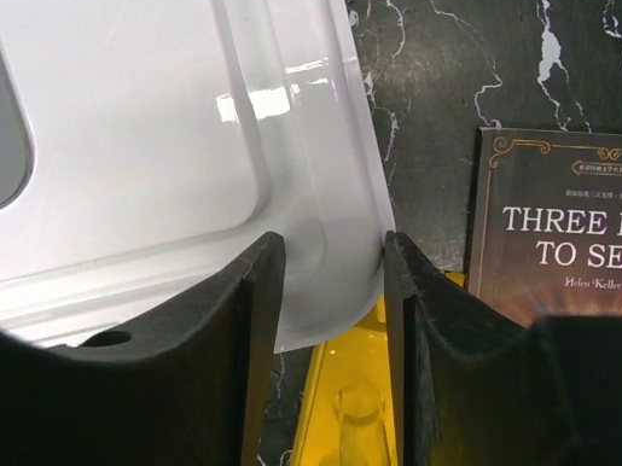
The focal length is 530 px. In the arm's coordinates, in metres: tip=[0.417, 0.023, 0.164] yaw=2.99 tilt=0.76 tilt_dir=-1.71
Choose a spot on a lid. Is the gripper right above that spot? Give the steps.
Lid: pixel (329, 190)
Going straight down, the gripper lands at: (330, 243)
Gap right in the image ≈ 0.000 m
Gap up in the image ≈ 0.016 m
Image right, in the arm's axes = (cos(yaw), sin(yaw)) = (cos(2.99), sin(2.99)) = (-0.989, 0.151)
Image up, in the arm's axes = (-sin(yaw), cos(yaw)) = (-0.151, -0.989)
Move = gap right * image right + gap up * image up = 0.000 * (-0.989, 0.151) + 0.016 * (-0.151, -0.989) = (-0.002, -0.016) m
New position = tip + move = (0.417, 0.023) + (-0.002, -0.016) = (0.415, 0.007) m
Distance to move = sqrt((-0.002)^2 + (-0.016)^2) = 0.016 m
Lined up (within 0.02 m)? 0.016 < 0.02, so yes
